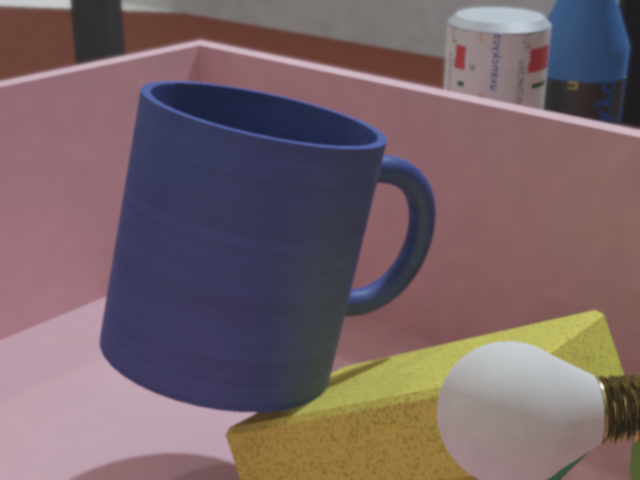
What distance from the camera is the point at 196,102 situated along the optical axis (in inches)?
13.61

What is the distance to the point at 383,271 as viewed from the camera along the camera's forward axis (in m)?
0.47

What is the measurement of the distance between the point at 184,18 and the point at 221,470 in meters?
4.79

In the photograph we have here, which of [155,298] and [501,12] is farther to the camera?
[501,12]

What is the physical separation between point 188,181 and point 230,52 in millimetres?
219

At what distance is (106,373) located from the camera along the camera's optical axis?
43.4cm

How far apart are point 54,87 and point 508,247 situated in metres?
0.21

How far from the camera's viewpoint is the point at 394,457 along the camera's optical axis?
11.33 inches

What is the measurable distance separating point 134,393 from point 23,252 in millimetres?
92

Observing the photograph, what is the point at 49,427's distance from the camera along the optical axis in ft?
1.30

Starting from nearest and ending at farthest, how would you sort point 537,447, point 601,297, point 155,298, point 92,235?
1. point 537,447
2. point 155,298
3. point 601,297
4. point 92,235

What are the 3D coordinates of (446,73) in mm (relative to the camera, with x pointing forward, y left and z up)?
(522, -67, 88)

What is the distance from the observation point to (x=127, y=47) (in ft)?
14.21

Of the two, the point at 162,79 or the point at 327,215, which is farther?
the point at 162,79

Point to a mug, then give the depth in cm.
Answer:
(248, 245), 29.0 cm

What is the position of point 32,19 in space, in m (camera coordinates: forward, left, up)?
(4.910, 1.422, 1.091)

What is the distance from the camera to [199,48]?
0.51 m

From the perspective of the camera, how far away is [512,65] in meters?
0.50
